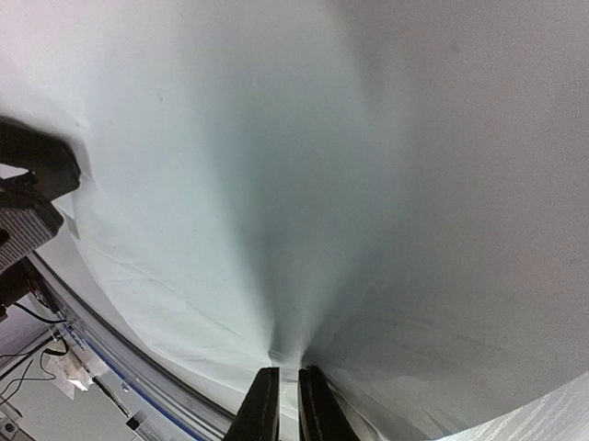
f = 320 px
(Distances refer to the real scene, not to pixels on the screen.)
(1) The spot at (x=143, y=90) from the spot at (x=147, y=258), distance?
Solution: That's roughly 6.4 cm.
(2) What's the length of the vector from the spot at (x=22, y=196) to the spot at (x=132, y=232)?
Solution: Close to 4.8 cm.
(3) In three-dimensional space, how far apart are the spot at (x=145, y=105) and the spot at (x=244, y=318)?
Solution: It comes to 6.8 cm.
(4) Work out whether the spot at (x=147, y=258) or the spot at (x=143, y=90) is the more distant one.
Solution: the spot at (x=147, y=258)
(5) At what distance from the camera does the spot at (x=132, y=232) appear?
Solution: That's 10.8 cm.
